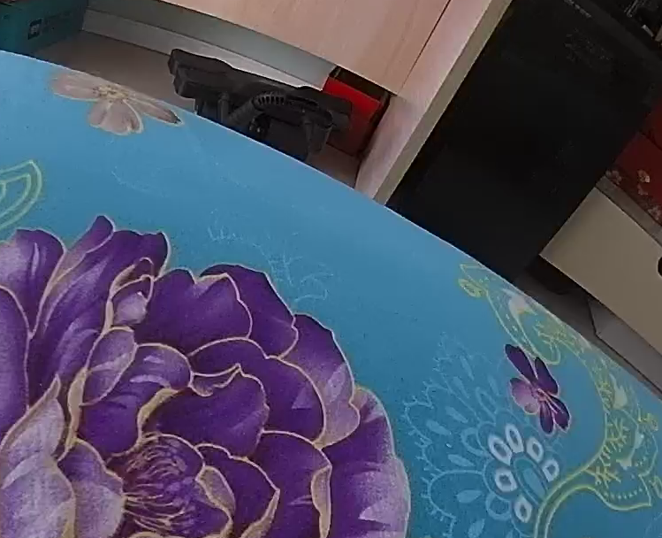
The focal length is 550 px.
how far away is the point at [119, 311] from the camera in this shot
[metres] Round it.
Roughly 0.18 metres from the viewpoint.
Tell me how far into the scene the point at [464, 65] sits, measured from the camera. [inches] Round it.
I'd estimate 31 inches.
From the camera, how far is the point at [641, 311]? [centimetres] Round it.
127 centimetres.
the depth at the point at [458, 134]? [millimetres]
The depth is 1123 millimetres.
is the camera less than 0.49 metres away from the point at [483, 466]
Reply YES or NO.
YES
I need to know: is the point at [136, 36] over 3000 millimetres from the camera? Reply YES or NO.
NO
